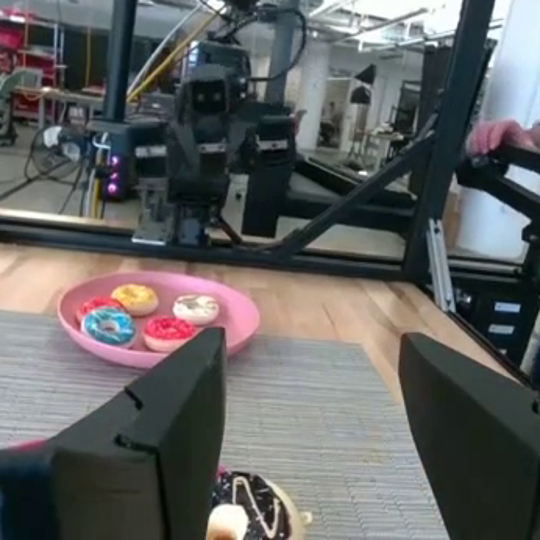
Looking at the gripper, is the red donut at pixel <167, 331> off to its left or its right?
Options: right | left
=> left
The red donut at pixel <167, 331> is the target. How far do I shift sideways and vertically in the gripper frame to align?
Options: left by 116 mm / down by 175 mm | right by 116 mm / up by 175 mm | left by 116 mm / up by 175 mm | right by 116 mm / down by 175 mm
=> left by 116 mm / down by 175 mm
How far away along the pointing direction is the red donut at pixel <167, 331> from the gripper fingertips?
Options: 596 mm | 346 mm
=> 346 mm
